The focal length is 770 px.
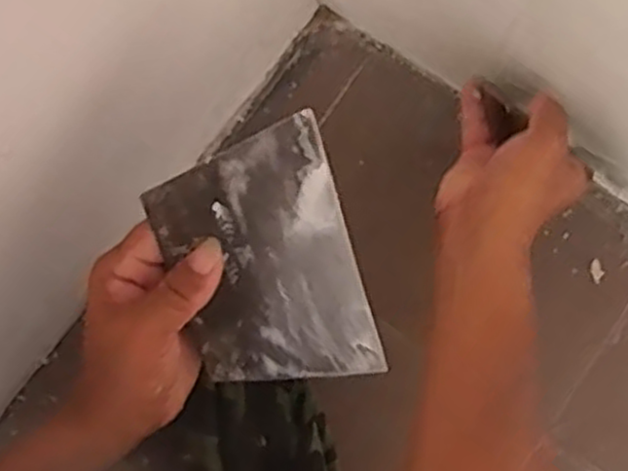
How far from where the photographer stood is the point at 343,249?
41.7 cm

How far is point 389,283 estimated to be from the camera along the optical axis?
0.643 m

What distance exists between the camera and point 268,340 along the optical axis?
44.4cm

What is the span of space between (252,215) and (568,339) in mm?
316

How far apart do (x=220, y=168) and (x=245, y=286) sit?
6.9cm

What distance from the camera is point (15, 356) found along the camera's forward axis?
57.7cm

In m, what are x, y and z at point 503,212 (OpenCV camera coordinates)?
(0.112, -0.014, 0.452)

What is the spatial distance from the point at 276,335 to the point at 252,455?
87 millimetres

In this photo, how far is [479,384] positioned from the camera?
42.5cm

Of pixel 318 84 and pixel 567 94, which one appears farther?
pixel 318 84

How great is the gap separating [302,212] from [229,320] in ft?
0.258

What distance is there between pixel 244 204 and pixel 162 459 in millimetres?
167

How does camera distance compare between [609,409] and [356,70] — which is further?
[356,70]

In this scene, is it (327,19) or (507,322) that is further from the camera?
(327,19)

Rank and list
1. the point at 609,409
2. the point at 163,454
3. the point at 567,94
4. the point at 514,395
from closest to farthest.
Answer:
the point at 514,395, the point at 163,454, the point at 567,94, the point at 609,409

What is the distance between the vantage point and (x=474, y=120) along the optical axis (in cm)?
53.8

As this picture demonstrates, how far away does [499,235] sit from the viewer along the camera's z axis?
449 mm

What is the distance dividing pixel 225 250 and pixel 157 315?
2.01 inches

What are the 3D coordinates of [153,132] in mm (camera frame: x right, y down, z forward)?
(-118, -76, 574)

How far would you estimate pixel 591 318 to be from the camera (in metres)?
0.610

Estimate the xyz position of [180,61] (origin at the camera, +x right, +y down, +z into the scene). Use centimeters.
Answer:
(-9.4, -12.2, 54.6)

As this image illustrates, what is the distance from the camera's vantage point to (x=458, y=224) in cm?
46.5

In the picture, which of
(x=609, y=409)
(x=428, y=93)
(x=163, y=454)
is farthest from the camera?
(x=428, y=93)
